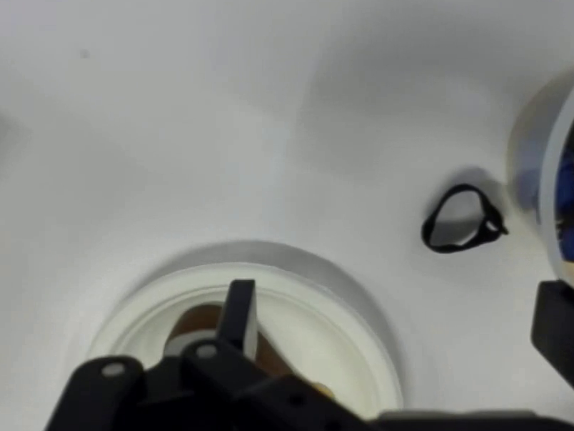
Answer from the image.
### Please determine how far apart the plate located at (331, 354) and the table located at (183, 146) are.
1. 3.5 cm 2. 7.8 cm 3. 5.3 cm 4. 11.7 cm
4

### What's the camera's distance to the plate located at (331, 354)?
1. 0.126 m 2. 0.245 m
2

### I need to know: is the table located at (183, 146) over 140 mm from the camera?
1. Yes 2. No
1

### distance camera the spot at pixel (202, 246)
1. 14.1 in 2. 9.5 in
2

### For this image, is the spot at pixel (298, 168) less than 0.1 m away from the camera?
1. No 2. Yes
1

